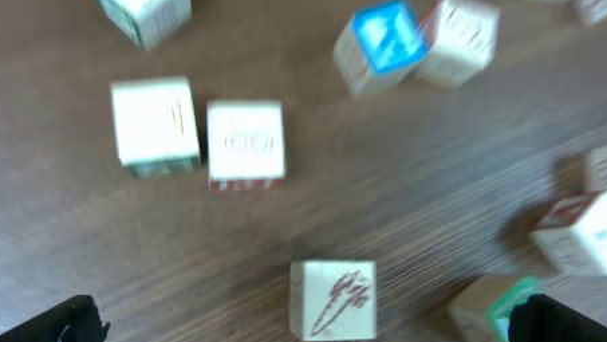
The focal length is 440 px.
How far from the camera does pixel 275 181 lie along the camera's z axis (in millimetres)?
201

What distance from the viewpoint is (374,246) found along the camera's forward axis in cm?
21.4

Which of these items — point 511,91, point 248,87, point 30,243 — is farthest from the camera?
point 511,91

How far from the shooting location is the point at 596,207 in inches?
8.27

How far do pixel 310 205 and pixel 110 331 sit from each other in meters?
0.10

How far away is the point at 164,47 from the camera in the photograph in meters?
0.21

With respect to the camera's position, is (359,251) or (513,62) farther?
(513,62)

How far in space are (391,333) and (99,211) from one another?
0.477 feet

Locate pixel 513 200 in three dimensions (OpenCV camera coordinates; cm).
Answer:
(11.5, 1.6, 23.5)

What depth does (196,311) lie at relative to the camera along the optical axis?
0.19 meters

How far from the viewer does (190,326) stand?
191 millimetres

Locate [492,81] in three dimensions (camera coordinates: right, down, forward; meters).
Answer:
(0.109, -0.052, 0.248)

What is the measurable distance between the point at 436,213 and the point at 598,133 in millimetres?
122

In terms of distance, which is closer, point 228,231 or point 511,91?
point 228,231

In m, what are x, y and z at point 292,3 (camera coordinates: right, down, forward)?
(-0.006, -0.090, 0.232)

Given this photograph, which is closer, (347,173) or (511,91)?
(347,173)

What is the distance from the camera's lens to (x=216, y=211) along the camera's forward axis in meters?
0.20

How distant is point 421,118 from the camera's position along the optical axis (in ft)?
0.77

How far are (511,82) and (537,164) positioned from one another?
0.164 ft

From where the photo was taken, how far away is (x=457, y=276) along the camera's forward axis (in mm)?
220

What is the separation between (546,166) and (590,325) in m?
0.19

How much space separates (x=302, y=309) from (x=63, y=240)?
0.11m

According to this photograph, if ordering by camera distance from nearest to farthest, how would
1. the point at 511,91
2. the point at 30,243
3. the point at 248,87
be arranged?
the point at 30,243 < the point at 248,87 < the point at 511,91
